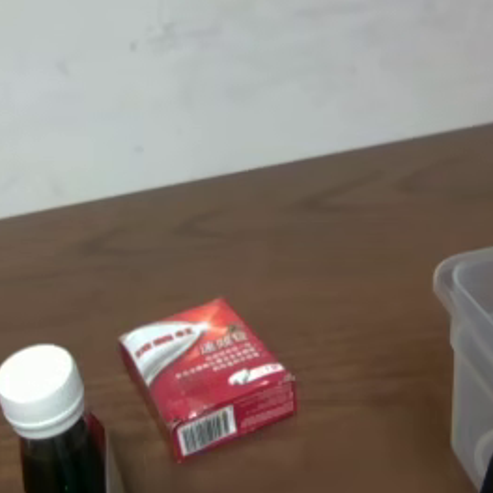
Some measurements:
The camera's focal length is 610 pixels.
Which is nearest the camera out of the red box and the white cap?

That would be the white cap.

Hey, how wide's the white cap? Round it.

The white cap: about 0.03m.

The bottle is how far from the camera? Round it.

Roughly 0.23m.

Is the breadth of the red box smaller than 0.032m?

no

